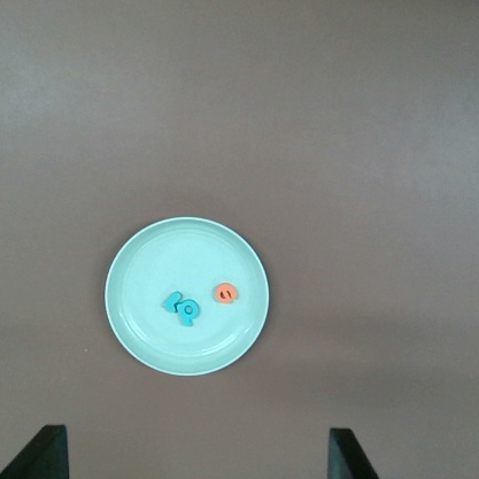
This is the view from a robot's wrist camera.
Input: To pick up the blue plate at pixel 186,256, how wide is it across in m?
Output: 0.197 m
